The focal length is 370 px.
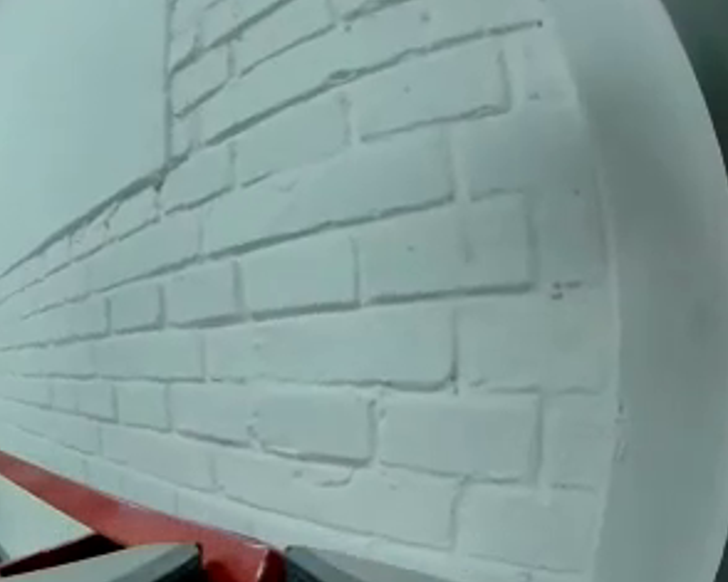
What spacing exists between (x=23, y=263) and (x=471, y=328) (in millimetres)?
823

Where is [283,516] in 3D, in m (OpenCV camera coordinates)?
(-0.064, 0.205, 0.298)

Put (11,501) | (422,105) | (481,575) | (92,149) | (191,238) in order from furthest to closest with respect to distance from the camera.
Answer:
(11,501) > (92,149) > (191,238) > (422,105) > (481,575)

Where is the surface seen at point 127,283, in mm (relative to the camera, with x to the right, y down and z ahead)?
(-291, -20, 410)

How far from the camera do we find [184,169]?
383mm

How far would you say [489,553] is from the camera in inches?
9.21

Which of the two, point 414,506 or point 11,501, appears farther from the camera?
point 11,501

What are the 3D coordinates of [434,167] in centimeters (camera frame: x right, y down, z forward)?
(5.2, -8.8, 28.1)

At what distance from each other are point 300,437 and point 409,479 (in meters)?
0.097

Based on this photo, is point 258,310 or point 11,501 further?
point 11,501

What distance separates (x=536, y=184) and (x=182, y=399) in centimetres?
37.4

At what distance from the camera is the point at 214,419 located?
338 millimetres

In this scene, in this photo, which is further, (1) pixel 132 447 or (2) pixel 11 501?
(2) pixel 11 501

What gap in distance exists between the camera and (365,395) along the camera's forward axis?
28.4cm

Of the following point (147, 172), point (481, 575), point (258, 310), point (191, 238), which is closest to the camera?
point (481, 575)

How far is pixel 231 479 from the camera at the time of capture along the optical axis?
32.4 centimetres

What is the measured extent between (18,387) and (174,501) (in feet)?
1.901

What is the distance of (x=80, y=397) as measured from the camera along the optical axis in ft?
1.475

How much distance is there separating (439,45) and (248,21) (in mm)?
213

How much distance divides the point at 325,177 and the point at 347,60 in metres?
0.105

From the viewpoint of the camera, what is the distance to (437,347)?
268mm

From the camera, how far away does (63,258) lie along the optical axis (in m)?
0.491

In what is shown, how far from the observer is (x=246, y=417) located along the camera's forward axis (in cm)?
32.3
